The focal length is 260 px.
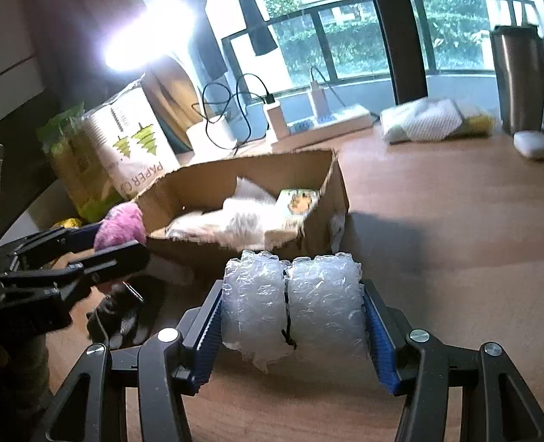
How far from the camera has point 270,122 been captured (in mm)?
419

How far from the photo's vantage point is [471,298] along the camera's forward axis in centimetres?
14.3

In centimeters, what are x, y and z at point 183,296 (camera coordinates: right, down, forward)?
(-9.2, 7.8, 25.5)

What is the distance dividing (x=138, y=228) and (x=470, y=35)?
7.360ft

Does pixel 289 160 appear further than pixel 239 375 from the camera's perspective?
Yes

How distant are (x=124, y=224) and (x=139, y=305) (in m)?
0.138

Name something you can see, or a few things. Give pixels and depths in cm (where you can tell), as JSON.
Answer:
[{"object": "steel tumbler", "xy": [519, 77]}, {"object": "wooden table", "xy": [489, 278], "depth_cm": 14.6}, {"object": "box", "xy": [331, 184], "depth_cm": 20.8}]

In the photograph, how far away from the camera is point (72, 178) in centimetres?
45.0

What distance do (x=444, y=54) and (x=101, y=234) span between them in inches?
84.15

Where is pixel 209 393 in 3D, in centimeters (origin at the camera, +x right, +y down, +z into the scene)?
(-5.0, 13.0, 16.4)

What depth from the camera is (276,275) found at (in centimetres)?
10.4

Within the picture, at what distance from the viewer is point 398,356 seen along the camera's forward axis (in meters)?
0.064

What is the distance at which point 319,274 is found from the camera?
0.332 ft

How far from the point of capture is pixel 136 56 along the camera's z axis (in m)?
0.347

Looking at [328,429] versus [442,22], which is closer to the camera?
[328,429]

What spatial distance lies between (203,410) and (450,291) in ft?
0.665

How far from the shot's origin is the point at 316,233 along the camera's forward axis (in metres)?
0.186

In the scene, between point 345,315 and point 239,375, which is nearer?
point 345,315
